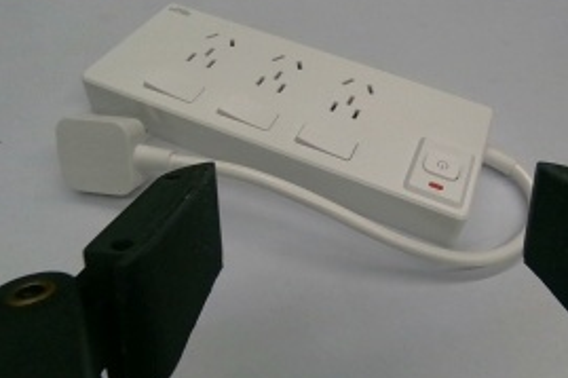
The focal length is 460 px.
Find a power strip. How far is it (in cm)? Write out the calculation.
Position in the image: (286, 110)
Edge pixels: (107, 53), (475, 179)
Span in pixels = sqrt((475 - 107)^2 + (179 - 53)^2) = 389 px
Physical span: about 21.3 cm
Depth = focal length * physical span / span in pixels = 460 * 21.3 / 389 = 25.2 cm
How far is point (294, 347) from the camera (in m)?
0.192
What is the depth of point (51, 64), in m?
0.282
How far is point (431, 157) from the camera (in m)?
0.232
